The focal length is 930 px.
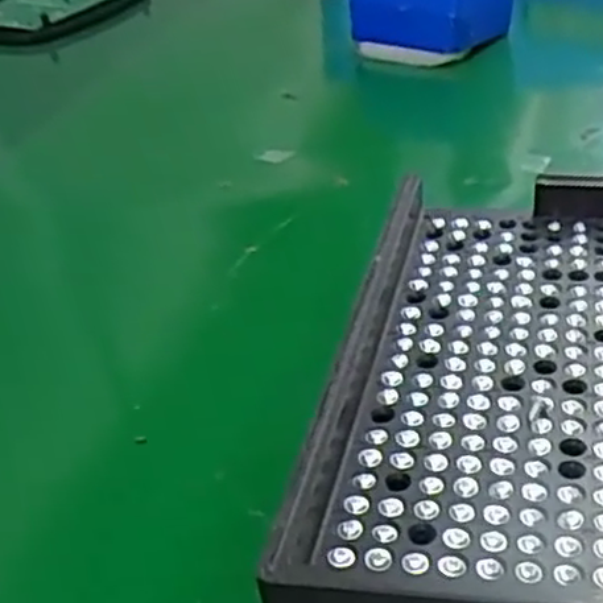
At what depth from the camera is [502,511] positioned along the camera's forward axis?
15.0 cm

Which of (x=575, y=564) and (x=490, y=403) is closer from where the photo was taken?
(x=575, y=564)

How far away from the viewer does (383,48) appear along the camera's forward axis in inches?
15.40

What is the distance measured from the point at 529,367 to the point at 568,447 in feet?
0.083

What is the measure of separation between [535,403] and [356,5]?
0.866ft

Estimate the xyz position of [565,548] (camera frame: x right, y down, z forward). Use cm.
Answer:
(4.2, 3.9, 14.1)

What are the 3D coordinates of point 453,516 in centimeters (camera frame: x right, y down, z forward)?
(2.5, 3.6, 15.0)

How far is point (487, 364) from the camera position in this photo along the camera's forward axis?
7.28 inches

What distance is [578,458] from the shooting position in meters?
0.158

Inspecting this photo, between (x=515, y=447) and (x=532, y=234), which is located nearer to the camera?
(x=515, y=447)

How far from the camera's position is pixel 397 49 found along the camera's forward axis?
0.388 metres

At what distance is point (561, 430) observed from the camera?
16.5 centimetres

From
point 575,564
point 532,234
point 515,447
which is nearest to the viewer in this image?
point 575,564

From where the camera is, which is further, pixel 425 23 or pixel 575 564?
pixel 425 23

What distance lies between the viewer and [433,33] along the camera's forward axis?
0.375 metres

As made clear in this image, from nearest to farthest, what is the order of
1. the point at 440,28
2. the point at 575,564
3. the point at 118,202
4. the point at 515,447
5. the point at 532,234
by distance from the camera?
the point at 575,564 → the point at 515,447 → the point at 532,234 → the point at 440,28 → the point at 118,202

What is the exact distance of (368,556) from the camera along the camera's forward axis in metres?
0.145

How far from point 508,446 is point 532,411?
0.035ft

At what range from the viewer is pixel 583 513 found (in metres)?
0.146

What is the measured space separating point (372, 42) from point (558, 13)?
13.9cm

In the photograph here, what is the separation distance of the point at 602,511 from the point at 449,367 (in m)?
0.049

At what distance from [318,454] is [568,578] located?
45 millimetres

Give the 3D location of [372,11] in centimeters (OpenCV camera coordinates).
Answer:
(3.0, -11.6, 39.0)
